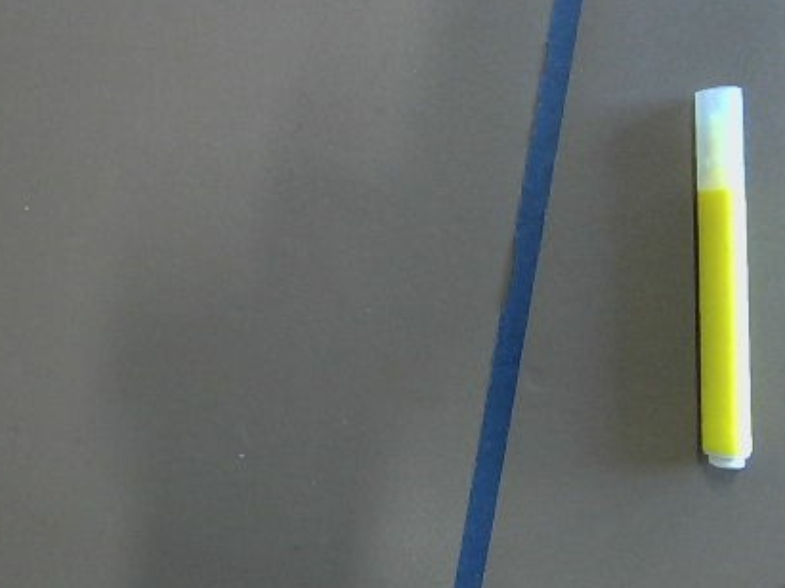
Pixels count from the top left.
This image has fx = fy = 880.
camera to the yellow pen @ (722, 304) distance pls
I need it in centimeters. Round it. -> 31 centimeters
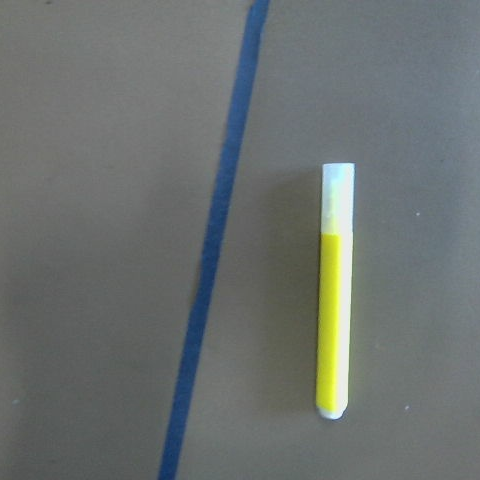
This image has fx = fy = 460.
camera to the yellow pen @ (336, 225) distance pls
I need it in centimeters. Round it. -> 23 centimeters
